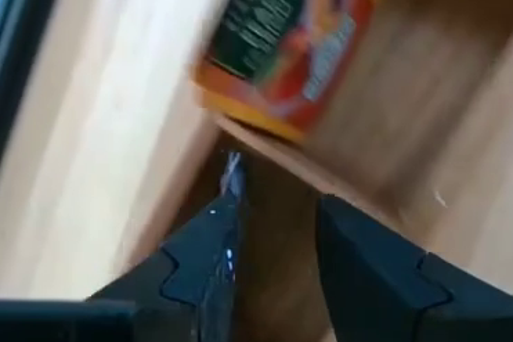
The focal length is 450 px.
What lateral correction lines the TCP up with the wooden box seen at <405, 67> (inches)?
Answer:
2.2 in right
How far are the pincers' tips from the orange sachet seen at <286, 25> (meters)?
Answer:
approx. 0.070 m
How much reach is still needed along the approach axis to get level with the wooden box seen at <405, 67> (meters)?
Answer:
approx. 0.067 m
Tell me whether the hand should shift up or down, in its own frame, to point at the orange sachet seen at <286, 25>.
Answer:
up
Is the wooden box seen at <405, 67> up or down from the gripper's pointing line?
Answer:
up
